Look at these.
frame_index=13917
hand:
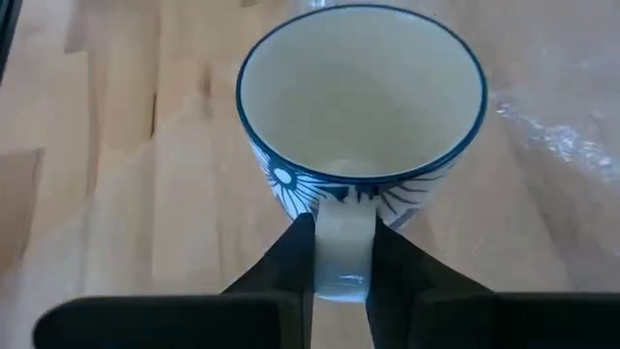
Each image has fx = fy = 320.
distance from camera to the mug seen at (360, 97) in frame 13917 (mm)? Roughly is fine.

136

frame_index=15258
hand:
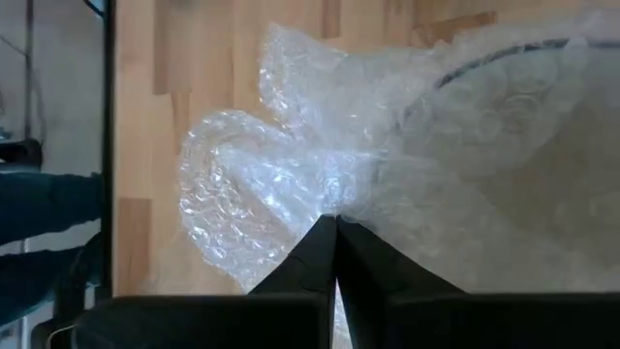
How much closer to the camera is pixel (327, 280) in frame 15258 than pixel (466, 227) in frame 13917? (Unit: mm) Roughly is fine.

132

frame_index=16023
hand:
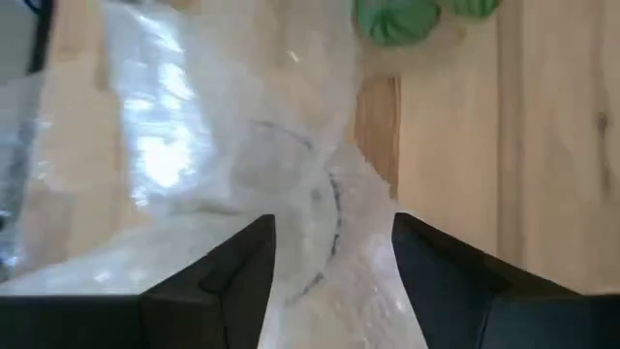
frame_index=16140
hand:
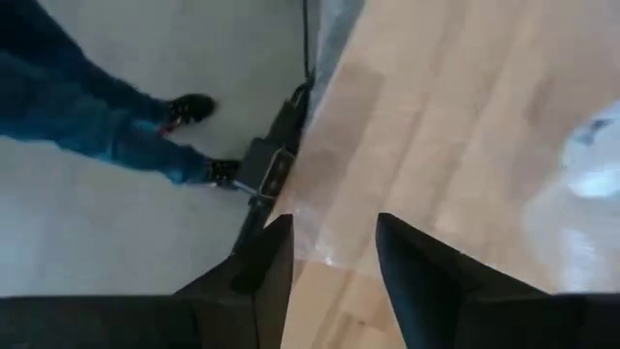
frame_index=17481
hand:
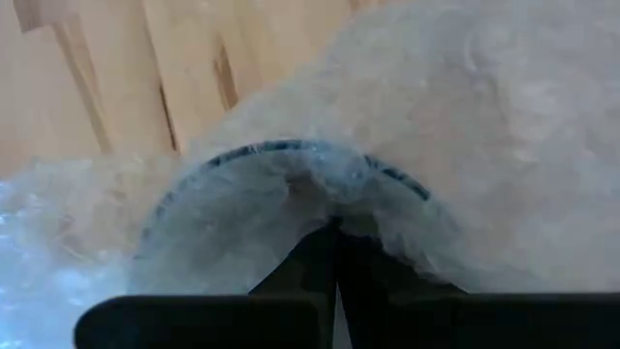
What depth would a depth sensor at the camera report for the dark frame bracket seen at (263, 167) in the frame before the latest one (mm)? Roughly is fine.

255

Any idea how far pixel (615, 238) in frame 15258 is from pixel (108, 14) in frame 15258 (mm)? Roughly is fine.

421

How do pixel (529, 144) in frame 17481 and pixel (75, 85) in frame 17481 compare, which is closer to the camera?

pixel (529, 144) in frame 17481

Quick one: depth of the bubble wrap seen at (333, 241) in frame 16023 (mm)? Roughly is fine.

232

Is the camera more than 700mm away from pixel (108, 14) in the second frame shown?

no

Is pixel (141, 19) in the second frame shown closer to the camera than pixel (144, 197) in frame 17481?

no

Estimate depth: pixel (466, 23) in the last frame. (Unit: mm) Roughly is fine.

146

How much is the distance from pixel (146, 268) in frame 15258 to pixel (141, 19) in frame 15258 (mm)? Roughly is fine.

223

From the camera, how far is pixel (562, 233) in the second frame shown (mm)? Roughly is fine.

167

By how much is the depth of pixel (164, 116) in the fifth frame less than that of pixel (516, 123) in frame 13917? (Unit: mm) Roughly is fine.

38

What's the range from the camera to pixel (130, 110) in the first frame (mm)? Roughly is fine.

246

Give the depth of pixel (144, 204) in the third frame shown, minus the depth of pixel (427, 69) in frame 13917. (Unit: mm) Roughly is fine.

134

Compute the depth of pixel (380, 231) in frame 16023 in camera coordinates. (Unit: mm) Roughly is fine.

228

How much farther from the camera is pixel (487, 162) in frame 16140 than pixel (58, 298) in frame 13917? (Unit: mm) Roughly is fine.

73

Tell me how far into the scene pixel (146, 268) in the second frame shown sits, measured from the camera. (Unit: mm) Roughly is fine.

270

